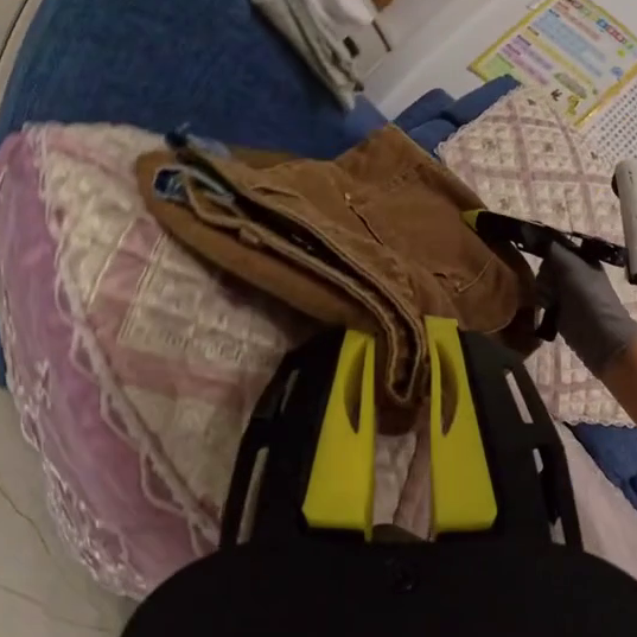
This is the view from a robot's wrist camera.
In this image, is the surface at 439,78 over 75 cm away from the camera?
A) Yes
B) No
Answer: A
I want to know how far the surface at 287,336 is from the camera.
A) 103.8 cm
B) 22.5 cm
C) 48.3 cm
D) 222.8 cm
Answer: C
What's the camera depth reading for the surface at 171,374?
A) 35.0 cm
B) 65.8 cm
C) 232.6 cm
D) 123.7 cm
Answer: A
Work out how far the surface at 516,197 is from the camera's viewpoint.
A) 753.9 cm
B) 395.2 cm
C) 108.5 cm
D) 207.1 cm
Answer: C
